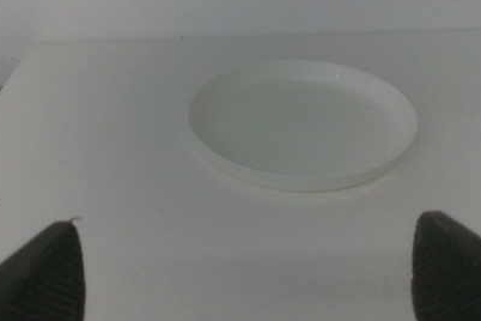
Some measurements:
* **the white bowl at (304, 125) left-right relation to gripper:** right
* **fingertip approach offset of the white bowl at (304, 125) (centimetres):** 32
